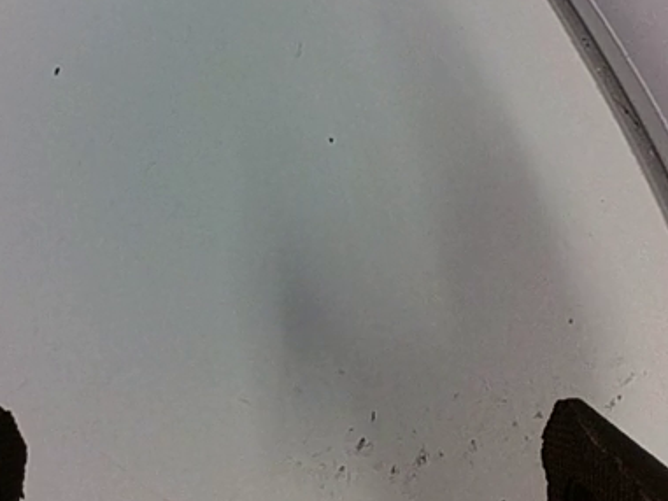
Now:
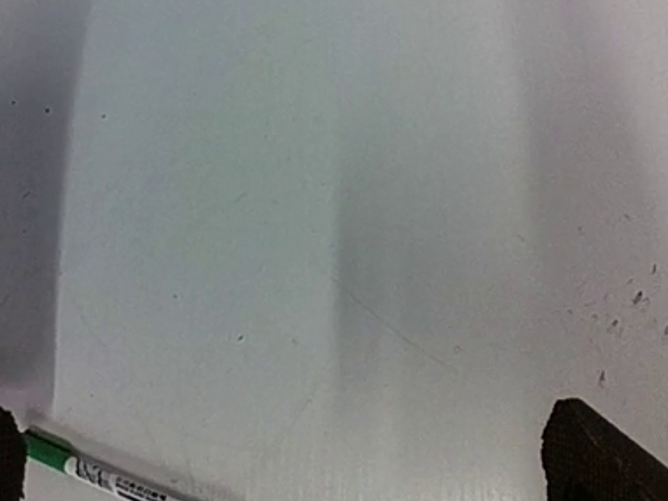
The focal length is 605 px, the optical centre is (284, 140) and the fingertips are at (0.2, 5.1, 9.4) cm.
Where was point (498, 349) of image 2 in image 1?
out of view
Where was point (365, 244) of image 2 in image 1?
[122, 419]
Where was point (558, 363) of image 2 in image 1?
out of view
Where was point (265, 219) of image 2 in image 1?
[43, 404]
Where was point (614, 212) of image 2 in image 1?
[328, 370]
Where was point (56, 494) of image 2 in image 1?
out of view
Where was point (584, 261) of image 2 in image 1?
[306, 418]
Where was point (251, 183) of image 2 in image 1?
[28, 373]
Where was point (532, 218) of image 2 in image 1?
[254, 384]
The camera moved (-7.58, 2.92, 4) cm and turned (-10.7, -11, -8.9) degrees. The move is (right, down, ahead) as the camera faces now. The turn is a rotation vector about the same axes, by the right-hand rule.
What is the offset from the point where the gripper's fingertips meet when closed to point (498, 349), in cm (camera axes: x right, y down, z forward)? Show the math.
Same point in image 1: out of view, so can't triangulate
Depth by eye ≈ 21.7 cm
Right of the camera ≈ 8.4 cm
Down from the camera ≈ 8.2 cm
From the fingertips = (right, down, depth) - fingertips = (8.4, 8.2, 21.7) - (0.2, 5.1, 9.4) = (8.2, 3.1, 12.3) cm
Between the fingers? no
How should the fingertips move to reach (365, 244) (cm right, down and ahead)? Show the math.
Same point in image 1: (122, 419)
Lens distortion: too large to triangulate
Depth by eye ≈ 25.6 cm
Right of the camera = (x - centre x) × depth / focal length = (365 - 284) × 25.6 / 605 = 3.4 cm
Down from the camera = (y - centre y) × depth / focal length = (244 - 140) × 25.6 / 605 = 4.4 cm
From the fingertips = (right, down, depth) - fingertips = (3.4, 4.4, 25.6) - (0.2, 5.1, 9.4) = (3.2, -0.7, 16.2) cm
Between the fingers? no
